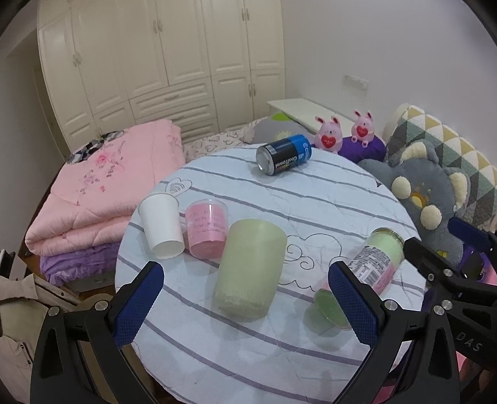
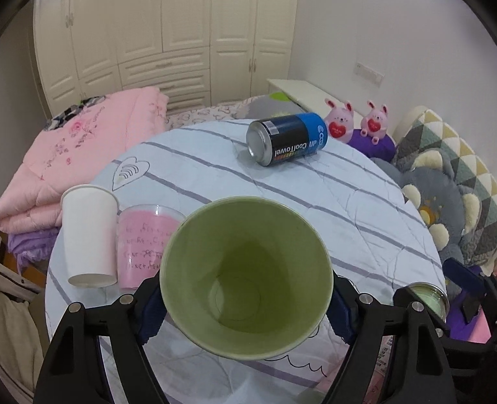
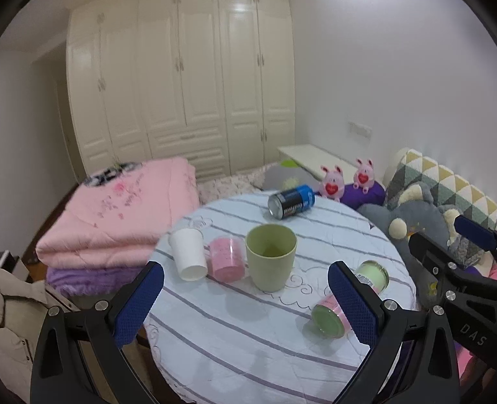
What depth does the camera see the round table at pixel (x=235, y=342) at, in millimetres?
~236 mm

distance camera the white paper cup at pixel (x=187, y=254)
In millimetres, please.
~326 mm

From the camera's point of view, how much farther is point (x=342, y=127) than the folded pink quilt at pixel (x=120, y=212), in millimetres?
~602 mm

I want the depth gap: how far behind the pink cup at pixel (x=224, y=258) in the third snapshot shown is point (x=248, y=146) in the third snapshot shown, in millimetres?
~1744 mm

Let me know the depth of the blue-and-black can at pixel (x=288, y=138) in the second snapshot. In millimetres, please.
~246 mm

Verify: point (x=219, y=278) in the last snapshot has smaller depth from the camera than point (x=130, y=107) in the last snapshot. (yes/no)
Yes

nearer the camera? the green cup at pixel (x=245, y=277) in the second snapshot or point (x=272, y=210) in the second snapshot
Point (x=272, y=210) in the second snapshot

